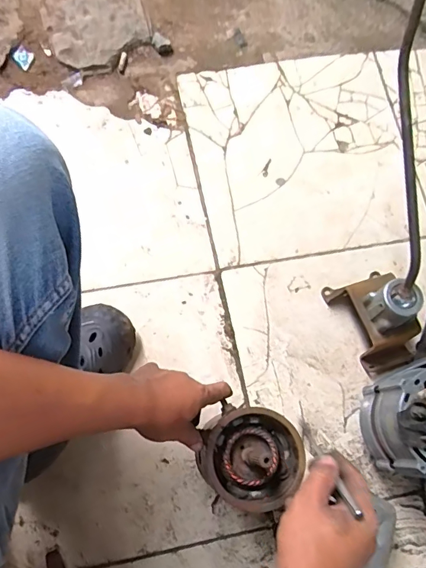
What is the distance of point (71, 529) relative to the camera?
0.557 meters

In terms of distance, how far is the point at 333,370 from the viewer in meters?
0.676

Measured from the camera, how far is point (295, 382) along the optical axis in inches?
26.33

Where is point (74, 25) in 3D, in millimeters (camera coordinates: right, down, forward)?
(-244, -445, 800)

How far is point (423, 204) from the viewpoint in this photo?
77.8cm

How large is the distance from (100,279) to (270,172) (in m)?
0.345

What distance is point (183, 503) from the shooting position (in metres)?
0.588

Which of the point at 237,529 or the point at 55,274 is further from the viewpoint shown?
the point at 237,529

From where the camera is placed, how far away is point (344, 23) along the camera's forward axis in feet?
2.879

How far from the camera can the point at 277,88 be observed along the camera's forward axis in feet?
2.706

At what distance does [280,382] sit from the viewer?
66.6 centimetres

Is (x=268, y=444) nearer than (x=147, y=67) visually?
Yes

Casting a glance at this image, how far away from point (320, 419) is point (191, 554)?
27.4 centimetres

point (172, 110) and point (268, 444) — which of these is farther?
point (172, 110)

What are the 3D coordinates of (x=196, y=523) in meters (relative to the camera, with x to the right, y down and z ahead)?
(-0.023, 0.345, 0.581)

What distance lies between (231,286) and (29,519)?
454 mm

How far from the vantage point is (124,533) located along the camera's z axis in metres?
0.561

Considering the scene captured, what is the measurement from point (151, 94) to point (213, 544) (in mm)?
755

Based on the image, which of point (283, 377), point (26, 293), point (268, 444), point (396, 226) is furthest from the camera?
point (396, 226)

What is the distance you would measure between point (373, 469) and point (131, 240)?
0.521 meters

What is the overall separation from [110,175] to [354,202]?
418mm

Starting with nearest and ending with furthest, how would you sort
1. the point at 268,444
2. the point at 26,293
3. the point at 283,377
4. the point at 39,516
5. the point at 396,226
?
the point at 26,293, the point at 268,444, the point at 39,516, the point at 283,377, the point at 396,226

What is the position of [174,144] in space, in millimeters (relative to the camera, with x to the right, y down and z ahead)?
(-69, -239, 782)
